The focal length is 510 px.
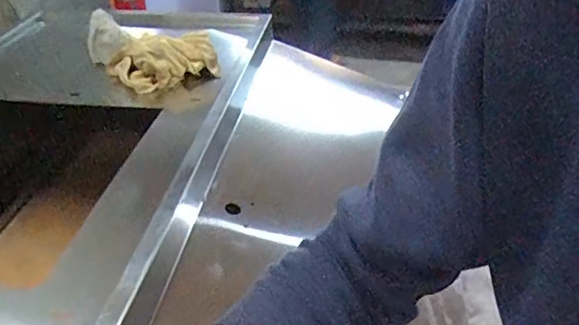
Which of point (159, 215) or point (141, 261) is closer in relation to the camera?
point (141, 261)

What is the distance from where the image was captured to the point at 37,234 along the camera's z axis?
0.885m

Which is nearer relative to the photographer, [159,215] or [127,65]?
[159,215]

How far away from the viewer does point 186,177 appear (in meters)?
0.554

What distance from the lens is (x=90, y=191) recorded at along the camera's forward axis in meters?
0.910

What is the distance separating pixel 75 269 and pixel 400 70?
2574mm

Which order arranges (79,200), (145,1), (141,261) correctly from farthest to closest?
(145,1) > (79,200) > (141,261)

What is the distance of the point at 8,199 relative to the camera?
2.660 feet

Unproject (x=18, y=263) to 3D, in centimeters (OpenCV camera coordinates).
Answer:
(-47.3, 17.7, 89.6)

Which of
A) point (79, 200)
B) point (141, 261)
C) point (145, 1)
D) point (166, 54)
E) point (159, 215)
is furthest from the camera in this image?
point (145, 1)

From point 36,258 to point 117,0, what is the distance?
4.229 feet

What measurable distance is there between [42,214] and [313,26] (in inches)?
86.16

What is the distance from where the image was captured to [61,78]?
123.1cm

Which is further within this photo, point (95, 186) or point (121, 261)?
point (95, 186)

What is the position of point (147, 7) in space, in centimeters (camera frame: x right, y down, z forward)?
(-60.2, -65.9, 217.9)

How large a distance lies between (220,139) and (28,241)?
460 mm

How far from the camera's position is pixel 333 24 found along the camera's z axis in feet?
9.388

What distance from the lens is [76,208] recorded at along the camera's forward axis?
907 mm

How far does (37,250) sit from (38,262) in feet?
0.095

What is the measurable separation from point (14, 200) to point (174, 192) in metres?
0.423

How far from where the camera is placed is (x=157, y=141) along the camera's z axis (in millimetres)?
645

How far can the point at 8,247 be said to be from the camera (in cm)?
86.7

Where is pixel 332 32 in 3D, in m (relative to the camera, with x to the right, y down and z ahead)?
(0.243, -0.730, 2.885)
